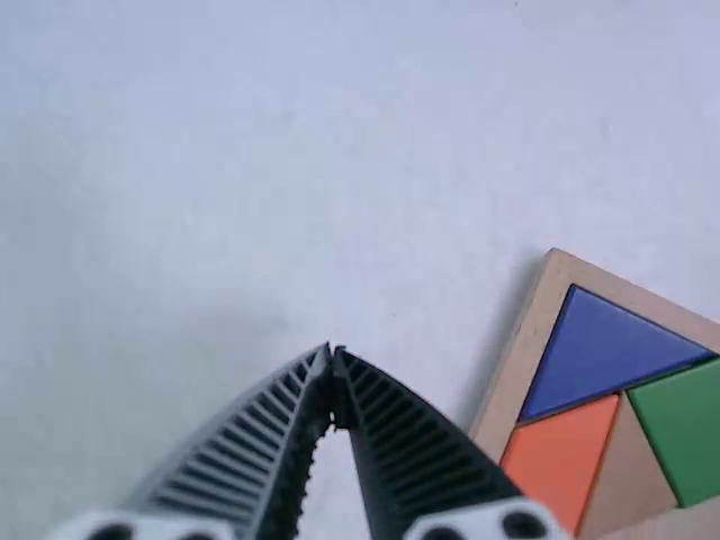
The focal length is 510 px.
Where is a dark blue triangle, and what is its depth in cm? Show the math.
Pixel: (603, 348)
Opposite edges: (584, 289), (618, 388)
Size in the image = sqrt((618 - 584)^2 + (388 - 289)^2) = 105 px
True size: about 3.1 cm
Depth = focal length * true size / size in the image = 510 * 3.1 / 105 = 15.1 cm
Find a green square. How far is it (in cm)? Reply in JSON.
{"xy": [676, 405], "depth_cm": 15.0}
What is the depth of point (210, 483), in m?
0.084
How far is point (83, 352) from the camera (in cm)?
15.8
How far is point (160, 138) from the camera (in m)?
0.178
